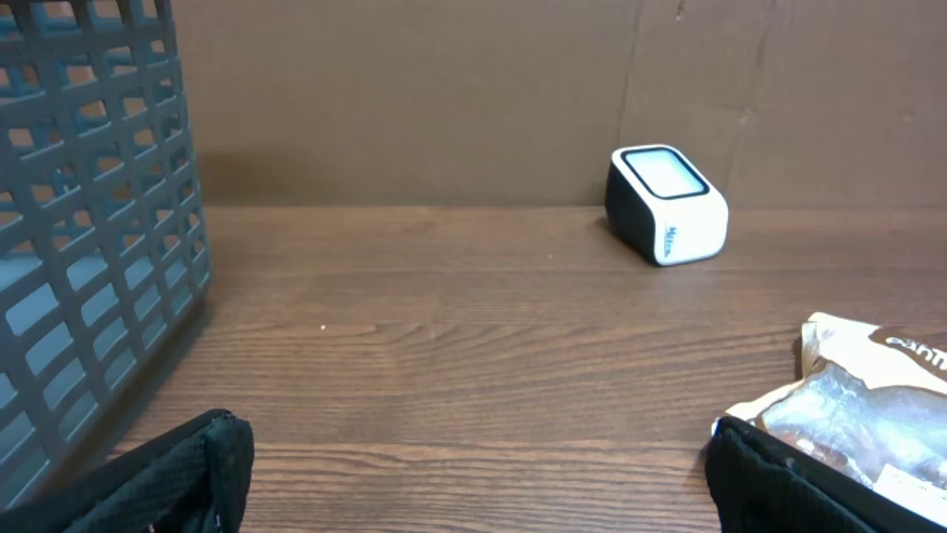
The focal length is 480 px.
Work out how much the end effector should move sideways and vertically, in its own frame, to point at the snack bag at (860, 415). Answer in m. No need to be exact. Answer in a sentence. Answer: The alignment correction needed for the snack bag at (860, 415) in the gripper's frame is 0.22m to the right and 0.12m down.
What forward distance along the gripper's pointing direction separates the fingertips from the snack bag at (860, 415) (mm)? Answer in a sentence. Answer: Only counting the approach direction, the snack bag at (860, 415) is forward of the fingertip plane by 134mm.
